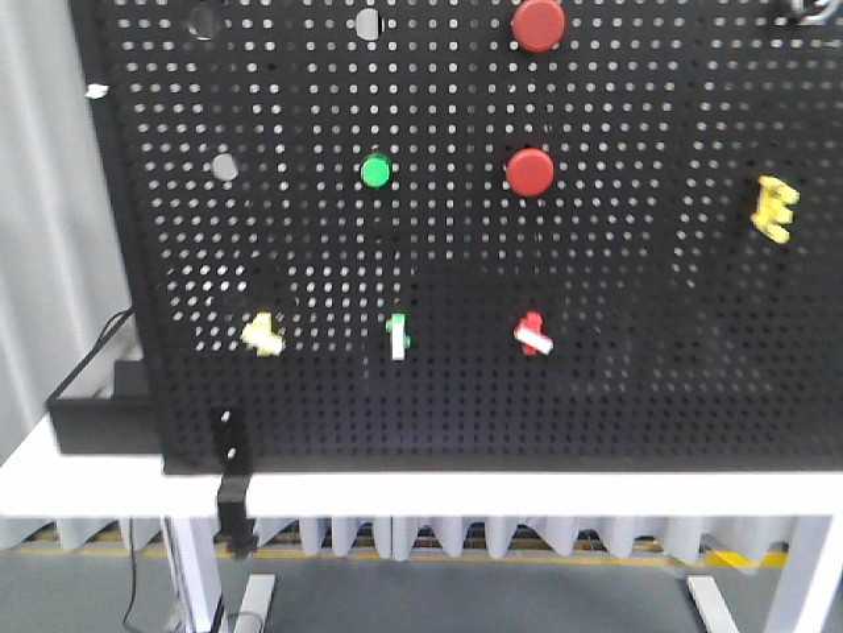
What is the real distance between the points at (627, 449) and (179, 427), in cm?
47.3
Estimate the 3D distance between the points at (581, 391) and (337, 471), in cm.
27.3
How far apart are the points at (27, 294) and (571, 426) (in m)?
1.264
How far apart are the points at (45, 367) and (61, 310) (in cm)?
13.3
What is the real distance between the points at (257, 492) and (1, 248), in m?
1.010
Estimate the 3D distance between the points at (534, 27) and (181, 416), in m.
0.500
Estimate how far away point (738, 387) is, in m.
0.672
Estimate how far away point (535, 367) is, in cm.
65.0
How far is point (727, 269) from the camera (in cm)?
61.0
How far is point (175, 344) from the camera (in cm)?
64.9
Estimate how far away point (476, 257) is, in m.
0.601
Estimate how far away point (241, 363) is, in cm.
65.1
